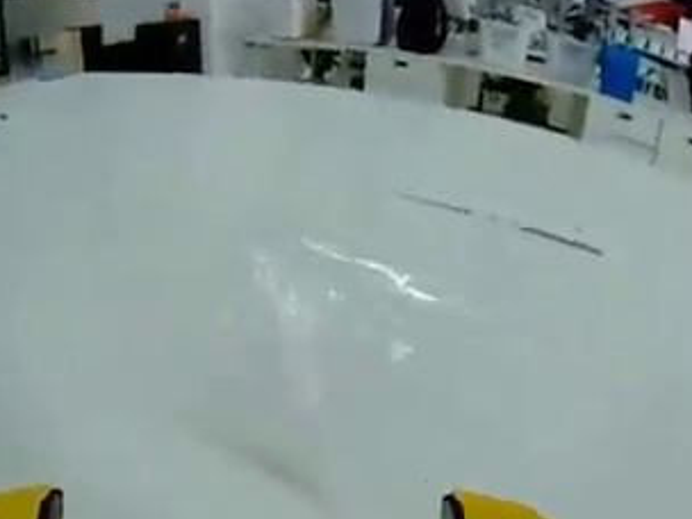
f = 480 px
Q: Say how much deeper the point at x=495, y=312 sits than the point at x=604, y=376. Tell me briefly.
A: The point at x=495, y=312 is farther from the camera than the point at x=604, y=376 by 6.3 cm.
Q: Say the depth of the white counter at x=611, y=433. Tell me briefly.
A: The white counter at x=611, y=433 is at a depth of 28.8 cm.
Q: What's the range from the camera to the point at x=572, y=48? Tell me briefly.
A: The camera is separated from the point at x=572, y=48 by 229.0 cm.
